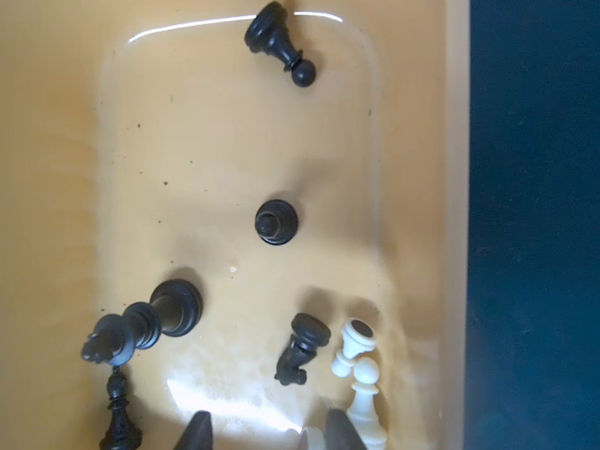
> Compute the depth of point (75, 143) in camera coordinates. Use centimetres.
15.5
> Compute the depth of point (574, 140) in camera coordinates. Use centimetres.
16.4
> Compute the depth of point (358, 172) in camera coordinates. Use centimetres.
16.7
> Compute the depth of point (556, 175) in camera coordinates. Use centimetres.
16.4
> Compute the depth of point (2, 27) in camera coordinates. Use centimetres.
11.6
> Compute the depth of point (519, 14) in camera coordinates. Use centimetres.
16.4
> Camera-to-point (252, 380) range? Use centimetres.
17.0
